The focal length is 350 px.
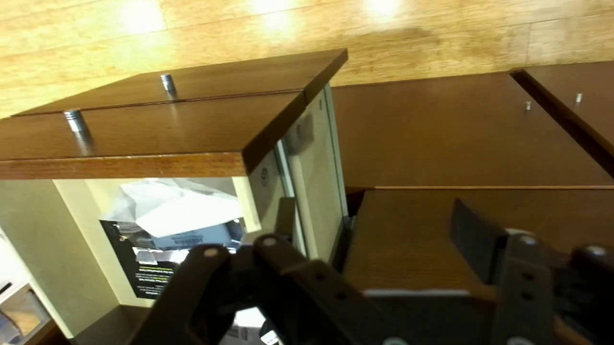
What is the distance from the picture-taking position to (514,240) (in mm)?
120

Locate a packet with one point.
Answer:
(192, 240)

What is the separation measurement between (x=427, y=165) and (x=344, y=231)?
207mm

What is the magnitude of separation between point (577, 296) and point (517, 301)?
0.048 m

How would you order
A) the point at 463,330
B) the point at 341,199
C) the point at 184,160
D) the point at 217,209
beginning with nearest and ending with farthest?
the point at 463,330, the point at 184,160, the point at 217,209, the point at 341,199

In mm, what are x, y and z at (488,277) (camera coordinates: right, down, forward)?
(65, 38, 129)

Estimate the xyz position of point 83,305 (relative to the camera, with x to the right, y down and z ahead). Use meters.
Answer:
(-0.264, 0.153, 0.412)

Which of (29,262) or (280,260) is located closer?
(280,260)

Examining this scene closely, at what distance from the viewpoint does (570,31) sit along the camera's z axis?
0.960m

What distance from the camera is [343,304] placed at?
8.3 centimetres

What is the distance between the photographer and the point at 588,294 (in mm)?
112

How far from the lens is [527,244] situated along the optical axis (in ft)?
0.389

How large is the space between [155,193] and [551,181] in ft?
1.695

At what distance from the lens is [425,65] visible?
3.579 ft

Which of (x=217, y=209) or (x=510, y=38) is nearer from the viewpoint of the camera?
(x=217, y=209)

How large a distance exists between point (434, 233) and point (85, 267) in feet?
1.388

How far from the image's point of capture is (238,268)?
0.112 m

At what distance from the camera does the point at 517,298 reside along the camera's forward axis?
8.5 cm
